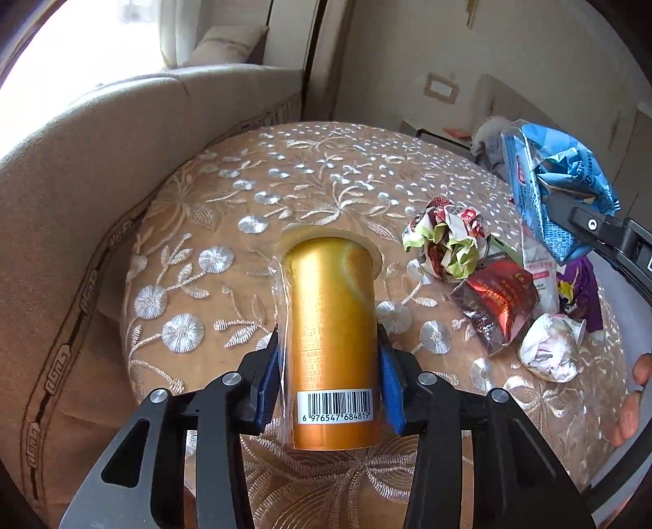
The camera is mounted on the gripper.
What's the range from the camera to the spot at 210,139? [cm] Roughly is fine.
~30 centimeters
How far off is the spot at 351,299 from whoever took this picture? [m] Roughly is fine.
~0.09 meters
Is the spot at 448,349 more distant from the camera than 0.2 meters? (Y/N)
N
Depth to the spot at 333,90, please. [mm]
~1234 millimeters
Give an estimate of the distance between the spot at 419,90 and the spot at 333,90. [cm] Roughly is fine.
~68 centimeters
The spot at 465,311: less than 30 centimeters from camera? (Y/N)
Y
